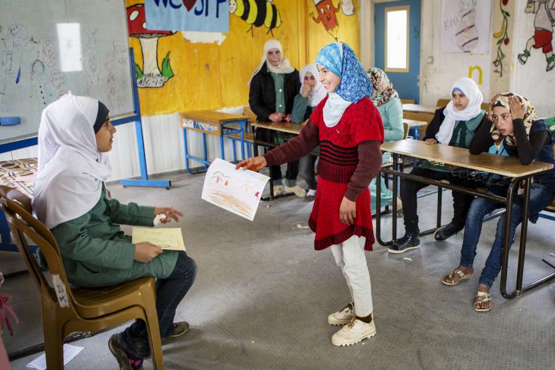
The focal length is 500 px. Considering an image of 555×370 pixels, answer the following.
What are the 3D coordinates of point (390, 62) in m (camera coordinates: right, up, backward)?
(1.62, 1.75, -7.07)

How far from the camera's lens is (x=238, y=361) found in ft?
7.31

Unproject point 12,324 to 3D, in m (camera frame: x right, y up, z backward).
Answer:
(-1.39, -0.73, -2.62)

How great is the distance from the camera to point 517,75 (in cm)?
547

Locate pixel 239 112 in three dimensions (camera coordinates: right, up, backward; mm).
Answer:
(-489, 933, -6375)

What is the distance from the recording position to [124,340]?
2082 mm

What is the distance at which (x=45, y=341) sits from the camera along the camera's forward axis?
1.80 meters

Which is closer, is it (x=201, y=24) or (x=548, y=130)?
(x=548, y=130)

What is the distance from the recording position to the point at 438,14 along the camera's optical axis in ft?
20.3

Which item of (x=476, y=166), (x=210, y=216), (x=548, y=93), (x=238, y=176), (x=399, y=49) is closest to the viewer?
(x=238, y=176)

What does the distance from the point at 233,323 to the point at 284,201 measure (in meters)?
2.18

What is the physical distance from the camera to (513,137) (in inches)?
109

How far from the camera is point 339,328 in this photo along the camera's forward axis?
8.11 feet

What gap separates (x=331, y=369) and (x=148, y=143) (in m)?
4.20

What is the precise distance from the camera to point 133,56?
15.8 feet

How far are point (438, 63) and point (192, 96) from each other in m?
3.15

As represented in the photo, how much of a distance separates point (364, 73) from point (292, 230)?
1974 mm

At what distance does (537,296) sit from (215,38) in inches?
180

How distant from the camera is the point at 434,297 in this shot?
2.73 metres

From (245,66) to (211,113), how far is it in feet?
3.05

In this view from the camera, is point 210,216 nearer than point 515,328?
No

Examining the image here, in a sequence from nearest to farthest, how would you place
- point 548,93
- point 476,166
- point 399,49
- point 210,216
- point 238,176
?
point 238,176
point 476,166
point 210,216
point 548,93
point 399,49

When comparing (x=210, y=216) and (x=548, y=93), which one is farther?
(x=548, y=93)
